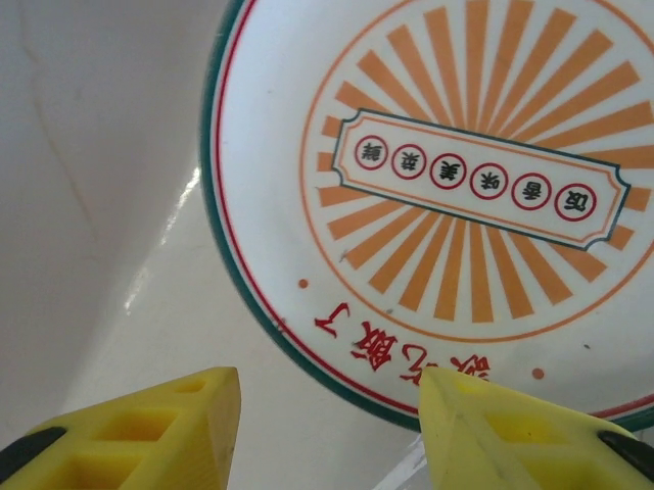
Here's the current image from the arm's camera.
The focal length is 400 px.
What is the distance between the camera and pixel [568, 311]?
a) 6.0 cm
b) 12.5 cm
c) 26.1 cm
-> b) 12.5 cm
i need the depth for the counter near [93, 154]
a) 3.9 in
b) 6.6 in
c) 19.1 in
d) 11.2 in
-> b) 6.6 in
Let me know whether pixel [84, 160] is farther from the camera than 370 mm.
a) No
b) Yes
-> a) No
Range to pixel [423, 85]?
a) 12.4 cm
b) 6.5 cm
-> a) 12.4 cm
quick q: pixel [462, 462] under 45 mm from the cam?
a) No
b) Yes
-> a) No
